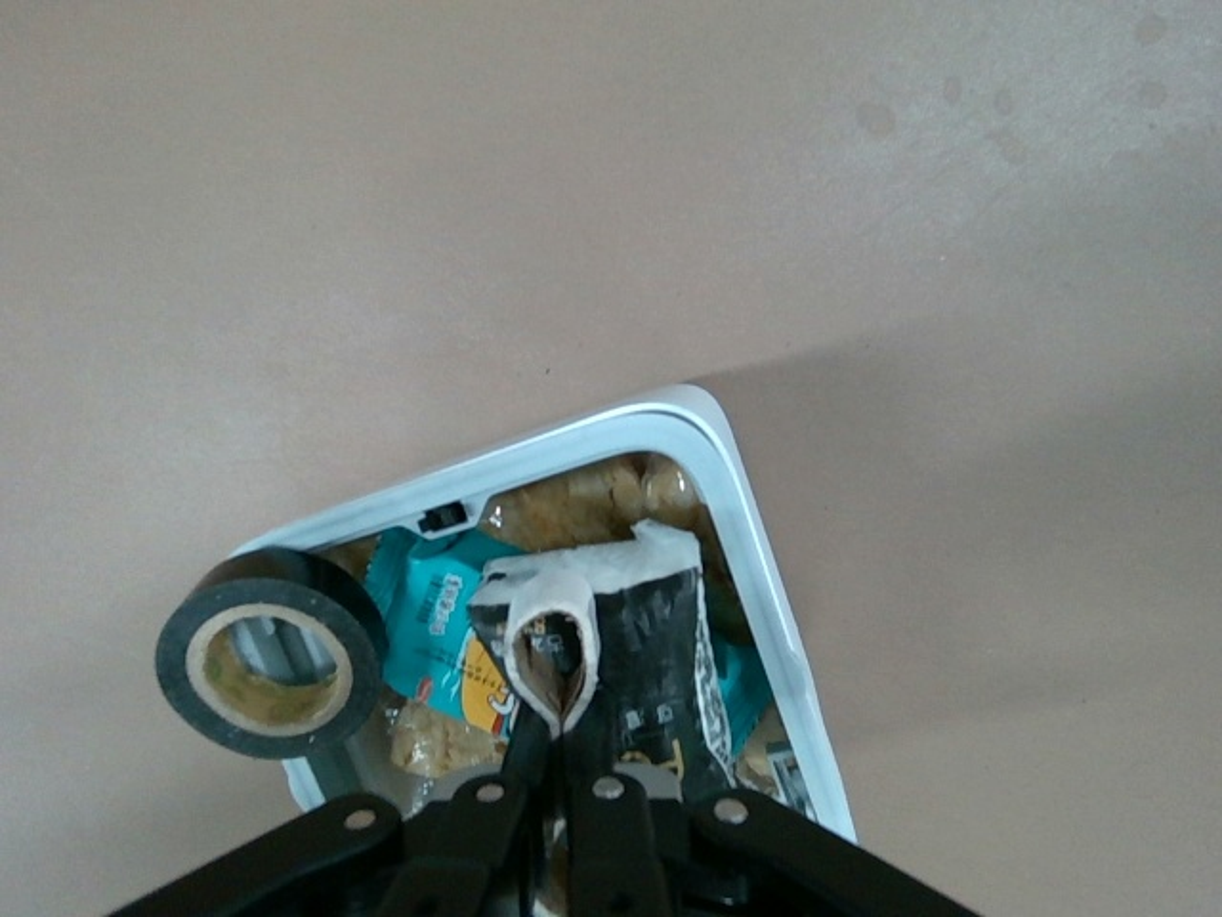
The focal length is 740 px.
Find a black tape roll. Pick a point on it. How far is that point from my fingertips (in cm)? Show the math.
Where the fingertips would meet: pixel (567, 730), depth ≈ 16.4 cm
Black tape roll: pixel (252, 682), depth ≈ 21.4 cm
Ahead = object depth − fingertip depth = 21.4 − 16.4 = 5.0 cm
Right of the fingertips ≈ -9.5 cm
Down from the fingertips ≈ 0.5 cm
Straight-line distance = √(ahead² + right² + down²) = √(5.0² + (-9.5)² + 0.5²) = 10.7 cm
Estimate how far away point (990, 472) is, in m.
0.277
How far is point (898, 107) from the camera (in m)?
0.257
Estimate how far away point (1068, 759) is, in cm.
29.3
